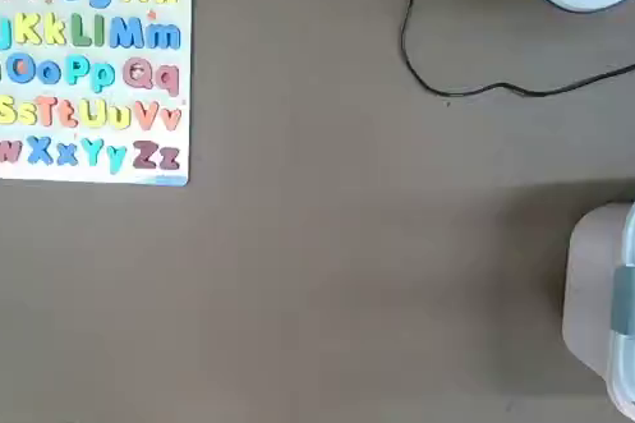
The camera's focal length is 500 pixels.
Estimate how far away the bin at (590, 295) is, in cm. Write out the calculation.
True span ≈ 21.7 cm
Edges: (613, 203), (613, 404)
Apparent span = 404 - 203 = 201 px
Depth = focal length · true span / apparent span = 500 · 21.7 / 201 = 54.0 cm
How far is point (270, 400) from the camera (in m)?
0.659
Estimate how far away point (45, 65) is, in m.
0.574
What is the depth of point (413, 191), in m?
0.595
